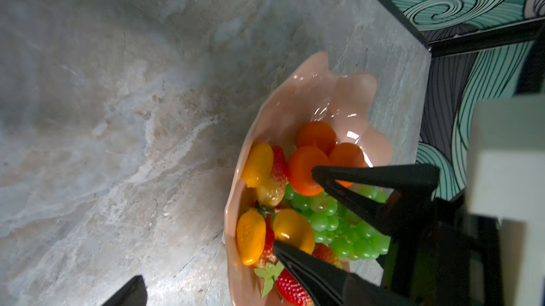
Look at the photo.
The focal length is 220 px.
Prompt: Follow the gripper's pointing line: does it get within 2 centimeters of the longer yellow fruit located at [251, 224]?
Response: no

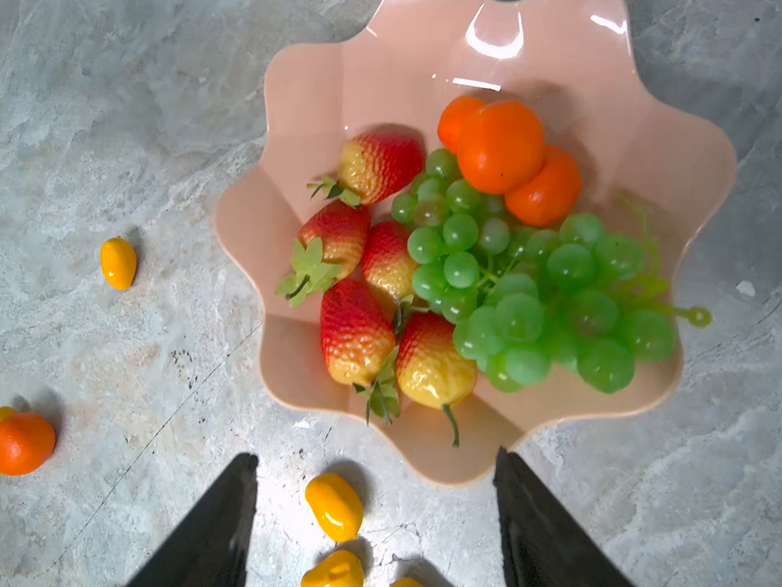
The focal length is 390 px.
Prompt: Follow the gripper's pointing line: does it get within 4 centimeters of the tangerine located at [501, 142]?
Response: no

